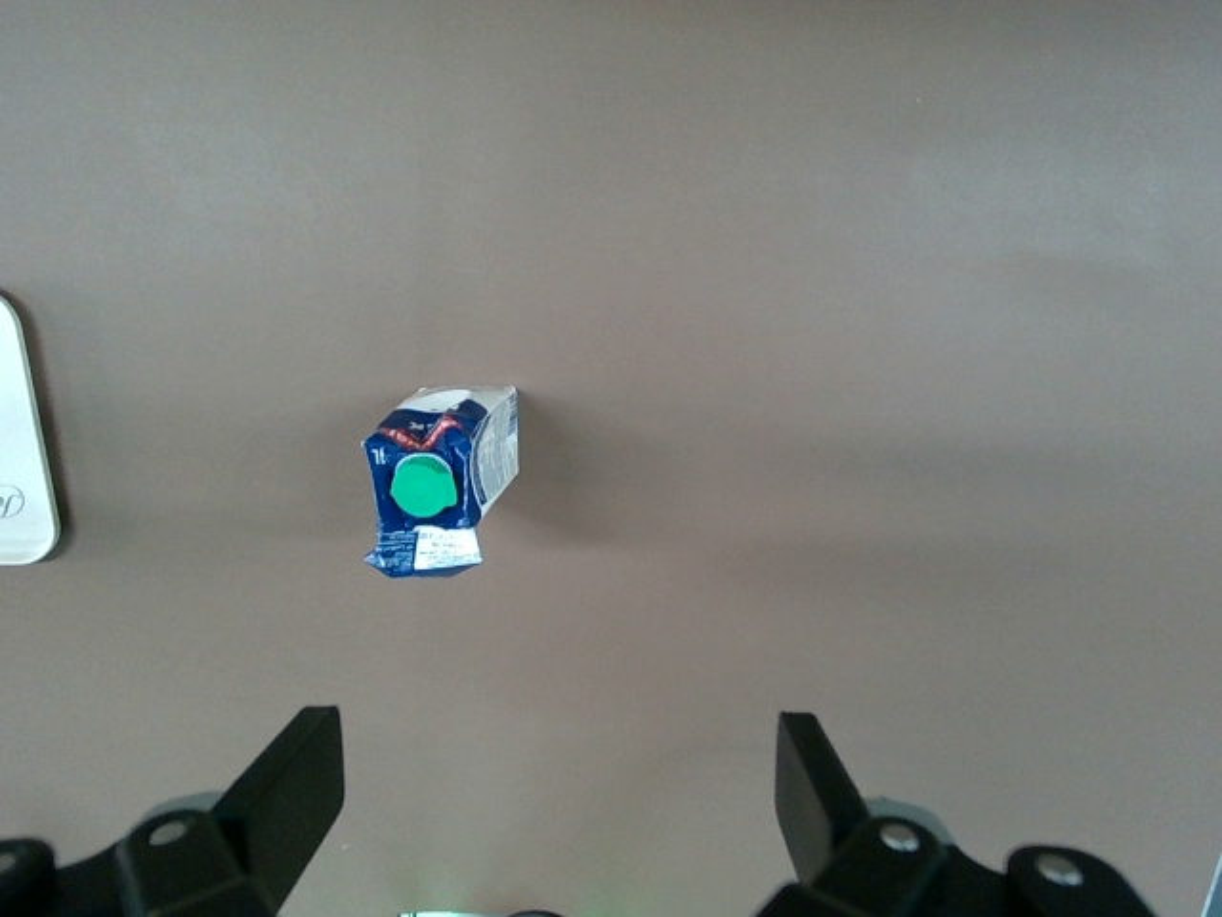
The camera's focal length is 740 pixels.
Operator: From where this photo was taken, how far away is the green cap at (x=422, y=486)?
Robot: It's 15.3 inches away.
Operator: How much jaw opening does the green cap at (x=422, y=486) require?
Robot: I'd put it at 1.4 inches.
